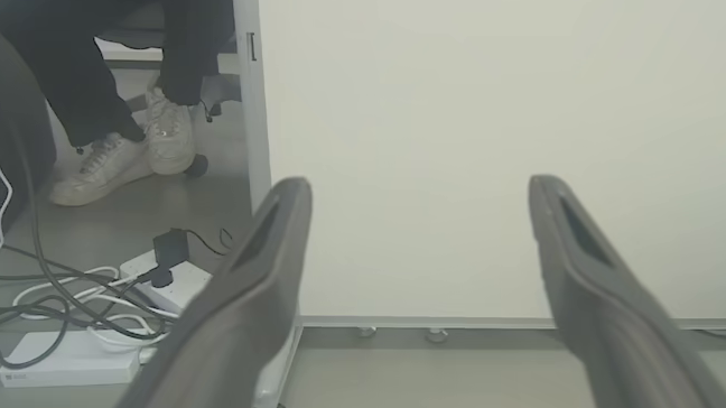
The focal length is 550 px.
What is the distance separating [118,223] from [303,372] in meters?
0.684

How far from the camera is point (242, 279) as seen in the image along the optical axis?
0.081 m

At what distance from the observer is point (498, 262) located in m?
0.798

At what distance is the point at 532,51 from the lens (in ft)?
2.138

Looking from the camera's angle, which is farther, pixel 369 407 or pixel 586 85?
pixel 369 407

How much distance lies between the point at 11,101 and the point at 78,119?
138 mm

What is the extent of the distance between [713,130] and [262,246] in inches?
30.36

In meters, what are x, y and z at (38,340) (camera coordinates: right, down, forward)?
(-0.508, 0.213, 0.936)

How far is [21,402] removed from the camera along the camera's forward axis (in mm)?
853

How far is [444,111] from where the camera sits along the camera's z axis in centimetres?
69.8

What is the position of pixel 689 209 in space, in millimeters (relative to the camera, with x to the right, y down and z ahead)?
(466, 10, 733)

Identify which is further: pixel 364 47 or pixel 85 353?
pixel 85 353

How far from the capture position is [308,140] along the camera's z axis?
73.6 centimetres

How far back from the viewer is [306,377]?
87.2 centimetres

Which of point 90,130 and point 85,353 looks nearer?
point 85,353

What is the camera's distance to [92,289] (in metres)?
1.038

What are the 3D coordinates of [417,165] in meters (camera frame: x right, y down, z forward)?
(0.075, -0.053, 0.737)

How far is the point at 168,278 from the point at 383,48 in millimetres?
630

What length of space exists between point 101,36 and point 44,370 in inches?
32.10

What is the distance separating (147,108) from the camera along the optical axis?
1474mm

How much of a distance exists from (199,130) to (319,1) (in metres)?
1.056

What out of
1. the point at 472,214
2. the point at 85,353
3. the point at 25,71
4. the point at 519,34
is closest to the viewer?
the point at 519,34

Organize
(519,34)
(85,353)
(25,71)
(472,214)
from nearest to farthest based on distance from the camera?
(519,34)
(472,214)
(85,353)
(25,71)
